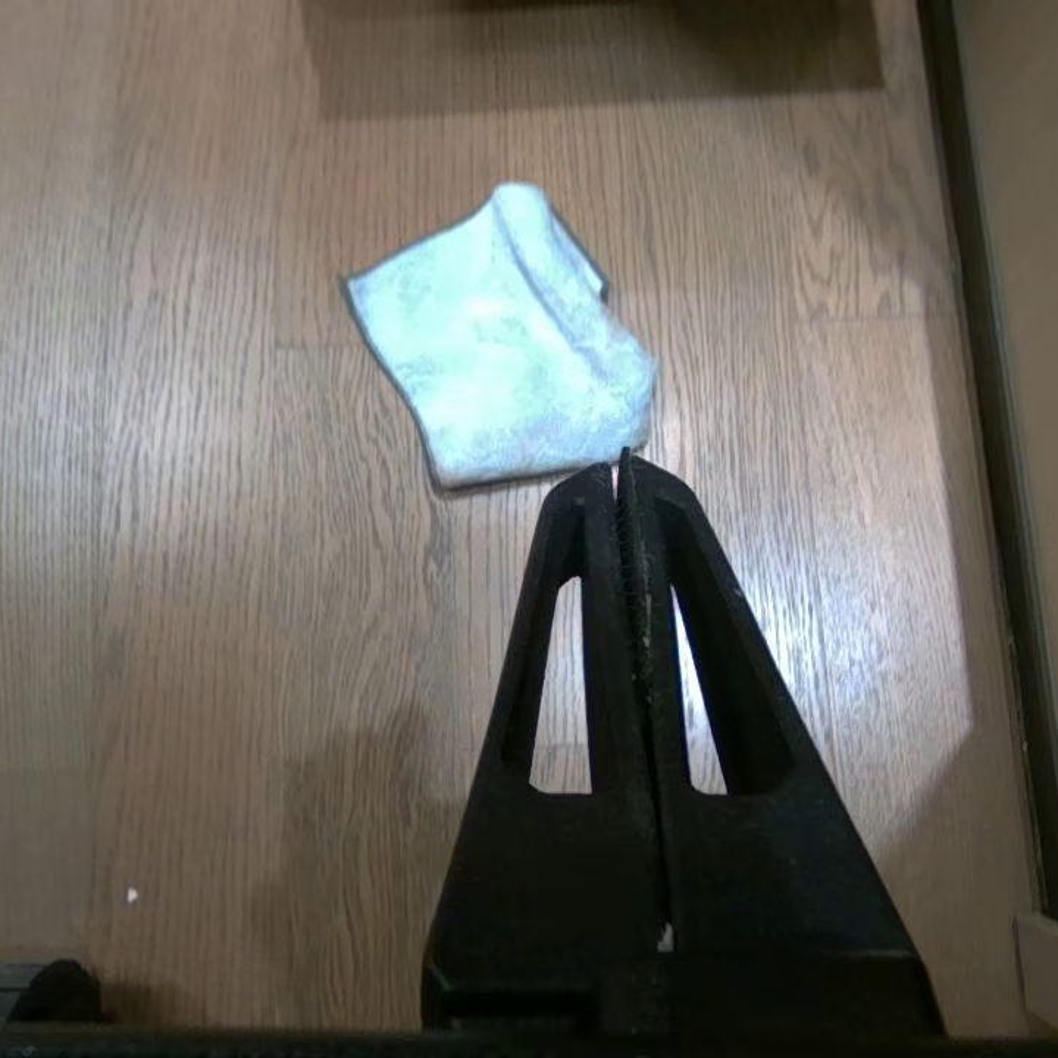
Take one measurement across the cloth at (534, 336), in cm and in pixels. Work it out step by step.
Real size ≈ 15.6 cm
Edge pixels: (411, 410), (603, 296)
Size in pixels = √((603 - 411)² + (410 - 296)²) = 223 px
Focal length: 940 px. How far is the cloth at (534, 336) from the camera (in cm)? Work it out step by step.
Depth = focal length · real size / size in pixels = 940 · 15.6 / 223 = 65.8 cm
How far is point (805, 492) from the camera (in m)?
0.662
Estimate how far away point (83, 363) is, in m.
0.691
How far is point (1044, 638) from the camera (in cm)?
59.7
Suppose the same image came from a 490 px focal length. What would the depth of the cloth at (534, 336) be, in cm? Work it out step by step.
Depth = focal length · real size / size in pixels = 490 · 15.6 / 223 = 34.3 cm
